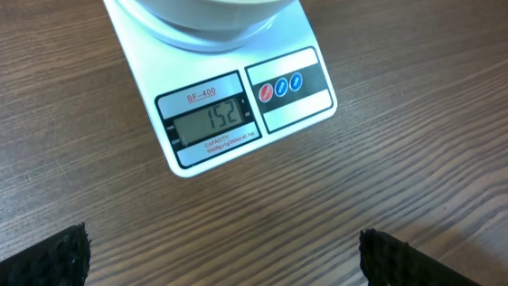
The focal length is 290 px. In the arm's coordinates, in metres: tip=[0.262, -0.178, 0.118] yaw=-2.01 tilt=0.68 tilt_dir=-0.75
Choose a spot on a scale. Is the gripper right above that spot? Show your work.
Scale: at (236, 90)
Spot straight below the gripper: (189, 215)
Error right in the image ≈ 0.030 m
Error up in the image ≈ 0.094 m
Image right, in the arm's axes = (cos(yaw), sin(yaw)) = (cos(-2.01), sin(-2.01)) = (-0.425, -0.905)
Image up, in the arm's axes = (-sin(yaw), cos(yaw)) = (0.905, -0.425)
Move = error right * image right + error up * image up = 0.030 * (-0.425, -0.905) + 0.094 * (0.905, -0.425) = (0.072, -0.067) m
Goal = tip + move = (0.262, -0.178) + (0.072, -0.067) = (0.334, -0.245) m
Distance to move = sqrt(0.072^2 + (-0.067)^2) = 0.098 m
Lined up (within 0.02 m)? 0.098 >= 0.02, so no
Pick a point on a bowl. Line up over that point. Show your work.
Bowl: at (198, 11)
Spot straight below the gripper: (189, 215)
Error right in the image ≈ -0.008 m (measured in the arm's xy plane; from this camera angle, the point appears right of the landing spot)
Error up in the image ≈ 0.110 m
Image right, in the arm's axes = (cos(yaw), sin(yaw)) = (cos(-2.01), sin(-2.01)) = (-0.425, -0.905)
Image up, in the arm's axes = (-sin(yaw), cos(yaw)) = (0.905, -0.425)
Move = error right * image right + error up * image up = -0.008 * (-0.425, -0.905) + 0.110 * (0.905, -0.425) = (0.103, -0.040) m
Goal = tip + move = (0.262, -0.178) + (0.103, -0.040) = (0.365, -0.218) m
Distance to move = sqrt(0.103^2 + (-0.040)^2) = 0.110 m
Lined up before moving (within 0.02 m)? 0.110 >= 0.02, so no
